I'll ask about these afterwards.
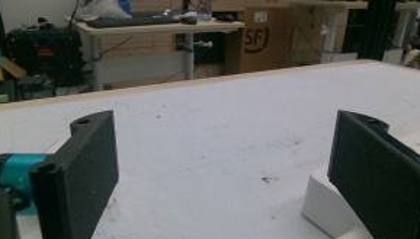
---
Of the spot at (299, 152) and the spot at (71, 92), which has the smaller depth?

The spot at (299, 152)

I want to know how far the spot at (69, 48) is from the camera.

Roughly 2.60 m

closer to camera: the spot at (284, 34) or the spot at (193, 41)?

The spot at (193, 41)

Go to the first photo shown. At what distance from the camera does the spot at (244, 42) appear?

Roughly 2.62 m

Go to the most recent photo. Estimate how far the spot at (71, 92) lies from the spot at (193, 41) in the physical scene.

Roughly 1.20 m

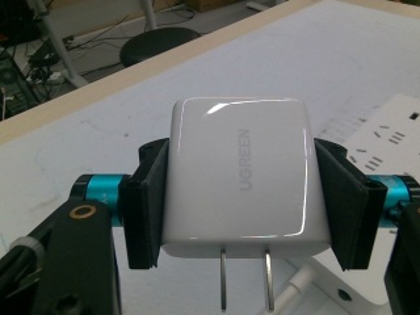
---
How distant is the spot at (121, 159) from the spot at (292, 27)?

Roughly 0.39 m

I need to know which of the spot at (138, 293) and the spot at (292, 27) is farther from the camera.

The spot at (292, 27)

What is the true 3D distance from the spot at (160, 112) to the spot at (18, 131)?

Roughly 0.19 m

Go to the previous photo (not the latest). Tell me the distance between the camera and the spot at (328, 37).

Roughly 2.28 m

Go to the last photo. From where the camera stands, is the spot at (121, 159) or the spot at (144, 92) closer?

The spot at (121, 159)

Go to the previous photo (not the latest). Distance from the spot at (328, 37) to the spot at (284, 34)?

Roughly 0.56 m

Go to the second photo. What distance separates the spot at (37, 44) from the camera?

Roughly 2.30 m

